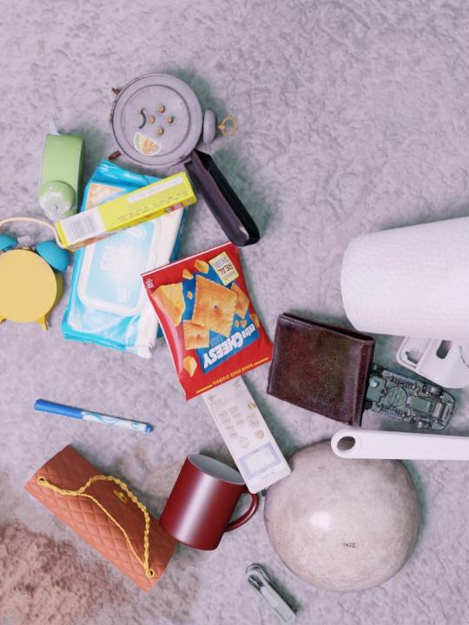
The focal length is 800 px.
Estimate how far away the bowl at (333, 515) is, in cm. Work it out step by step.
Opposite edges: (263, 515), (422, 515)
True span ≈ 17.3 cm
Span in the image = 422 - 263 = 159 px
Depth = focal length * true span / span in the image = 800 * 17.3 / 159 = 87.0 cm
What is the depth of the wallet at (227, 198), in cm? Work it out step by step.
Opposite edges: (191, 152), (252, 244)
True span ≈ 12.1 cm
Span in the image = sqrt((252 - 191)^2 + (244 - 152)^2) = 110 px
Depth = focal length * true span / span in the image = 800 * 12.1 / 110 = 88.0 cm
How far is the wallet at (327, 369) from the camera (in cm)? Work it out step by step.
Opposite edges: (272, 356), (368, 382)
True span ≈ 10.9 cm
Span in the image = sqrt((368 - 272)^2 + (382 - 356)^2) = 99 px
Depth = focal length * true span / span in the image = 800 * 10.9 / 99 = 88.1 cm
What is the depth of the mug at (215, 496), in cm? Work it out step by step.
Opposite edges: (226, 464), (189, 546)
True span ≈ 10.2 cm
Span in the image = sqrt((226 - 189)^2 + (546 - 464)^2) = 90 px
Depth = focal length * true span / span in the image = 800 * 10.2 / 90 = 90.7 cm
